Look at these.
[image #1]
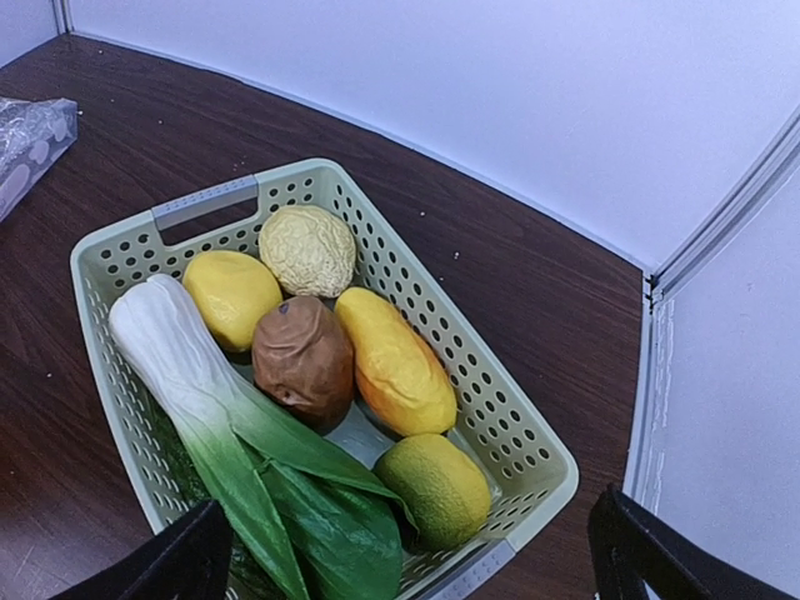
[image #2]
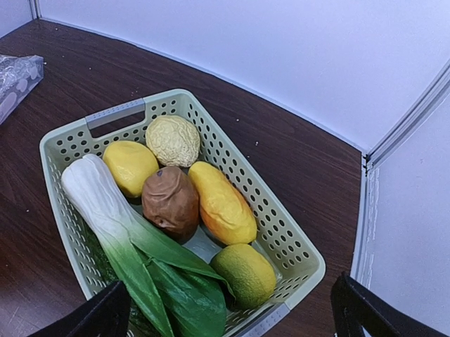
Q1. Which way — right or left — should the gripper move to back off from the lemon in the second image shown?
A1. right

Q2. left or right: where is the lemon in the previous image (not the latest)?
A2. left

